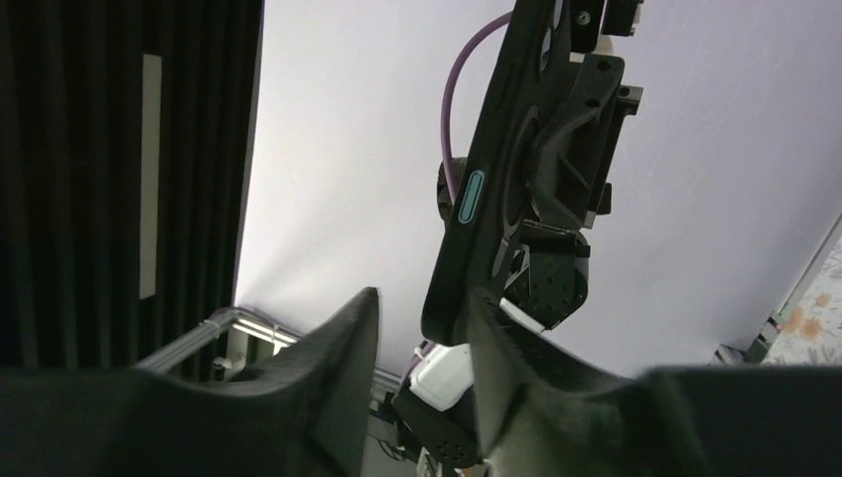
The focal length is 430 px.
The sideways correction needed to align the end effector with the small blue-green oblong side button is 19 millimeters right.
Along where the gripper points, the separation between its tips and the small blue-green oblong side button is 31 millimeters.
